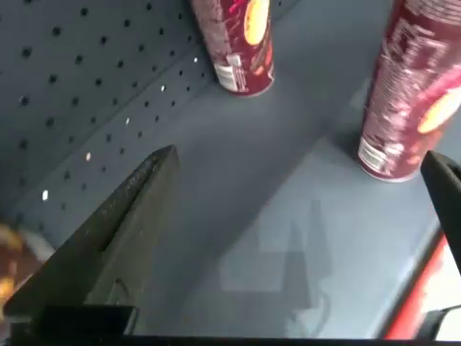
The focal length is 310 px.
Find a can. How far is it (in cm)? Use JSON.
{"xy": [232, 19], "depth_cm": 26.4}
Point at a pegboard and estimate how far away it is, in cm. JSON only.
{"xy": [75, 61], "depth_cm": 24.2}
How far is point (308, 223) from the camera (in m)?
0.287
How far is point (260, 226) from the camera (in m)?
0.289
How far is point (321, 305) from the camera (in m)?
0.255
